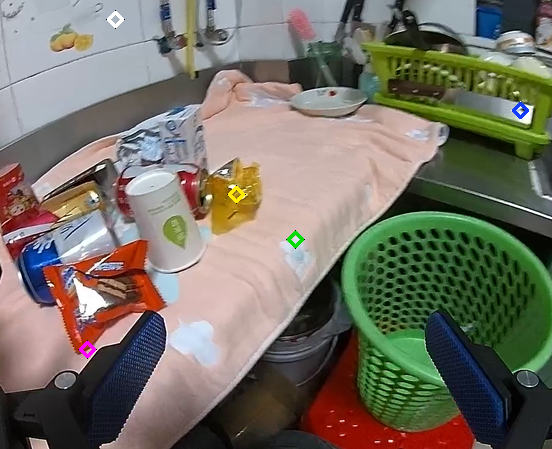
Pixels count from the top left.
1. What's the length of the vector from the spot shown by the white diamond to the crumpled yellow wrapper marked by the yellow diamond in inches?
Looks like 21.6 inches.
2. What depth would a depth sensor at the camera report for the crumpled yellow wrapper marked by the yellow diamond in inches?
Around 13.6 inches.
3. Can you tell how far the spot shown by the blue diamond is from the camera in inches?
Somewhere near 17.3 inches.
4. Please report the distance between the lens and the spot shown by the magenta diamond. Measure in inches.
8.7 inches or so.
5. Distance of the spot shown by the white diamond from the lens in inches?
I'd estimate 20.8 inches.
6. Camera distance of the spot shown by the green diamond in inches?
The depth is 13.3 inches.
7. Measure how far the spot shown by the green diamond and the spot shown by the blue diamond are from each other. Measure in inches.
Close to 19.6 inches.
